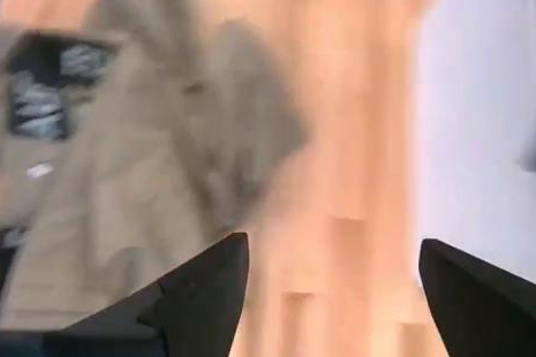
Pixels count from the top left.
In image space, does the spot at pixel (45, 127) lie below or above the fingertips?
In the photo, the spot at pixel (45, 127) is above the fingertips.
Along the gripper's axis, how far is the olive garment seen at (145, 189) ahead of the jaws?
8.7 inches or so.
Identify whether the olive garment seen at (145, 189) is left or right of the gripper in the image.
Left, no doubt.
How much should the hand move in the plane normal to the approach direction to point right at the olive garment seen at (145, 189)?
Go 5.8 inches left and 2.1 inches down.
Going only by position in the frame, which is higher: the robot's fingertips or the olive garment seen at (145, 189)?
The olive garment seen at (145, 189) is higher in the frame.
